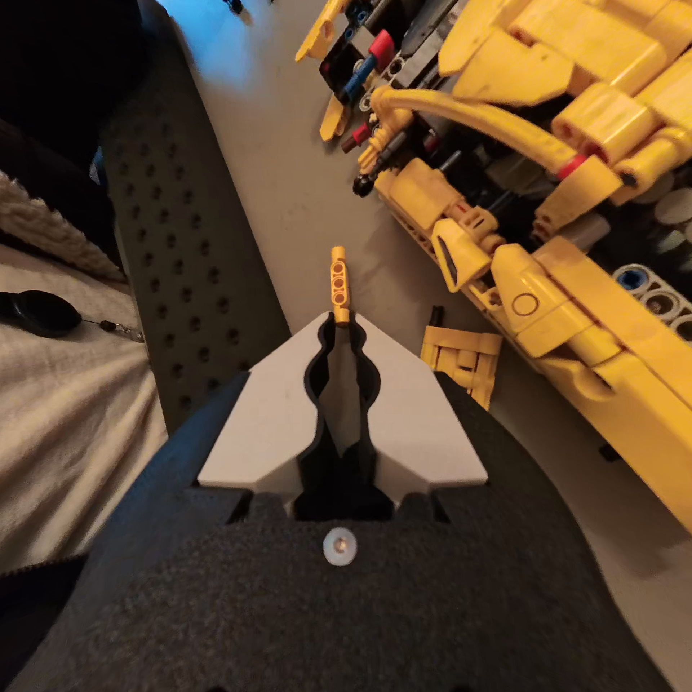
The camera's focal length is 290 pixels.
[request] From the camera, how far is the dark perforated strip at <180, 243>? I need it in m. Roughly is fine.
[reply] 0.19 m
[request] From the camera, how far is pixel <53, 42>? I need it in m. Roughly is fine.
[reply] 0.22 m
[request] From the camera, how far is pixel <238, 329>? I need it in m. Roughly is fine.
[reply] 0.17 m
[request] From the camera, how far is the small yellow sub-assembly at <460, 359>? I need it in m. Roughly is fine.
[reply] 0.12 m
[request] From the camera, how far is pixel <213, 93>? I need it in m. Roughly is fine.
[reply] 0.22 m
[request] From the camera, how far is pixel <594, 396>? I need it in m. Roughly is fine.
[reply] 0.07 m
